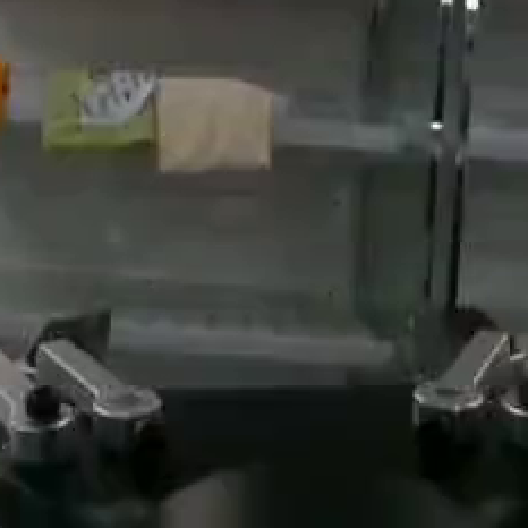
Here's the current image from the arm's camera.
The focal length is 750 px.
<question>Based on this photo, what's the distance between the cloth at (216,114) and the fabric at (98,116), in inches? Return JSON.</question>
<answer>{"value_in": 7.6}</answer>
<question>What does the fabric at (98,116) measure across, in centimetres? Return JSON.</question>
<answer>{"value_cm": 18.0}</answer>
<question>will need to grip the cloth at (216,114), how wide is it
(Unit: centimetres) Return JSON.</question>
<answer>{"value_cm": 18.7}</answer>
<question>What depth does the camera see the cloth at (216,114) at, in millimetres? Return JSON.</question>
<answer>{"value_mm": 1252}</answer>
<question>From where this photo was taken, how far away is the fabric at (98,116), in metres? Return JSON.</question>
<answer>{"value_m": 1.240}</answer>
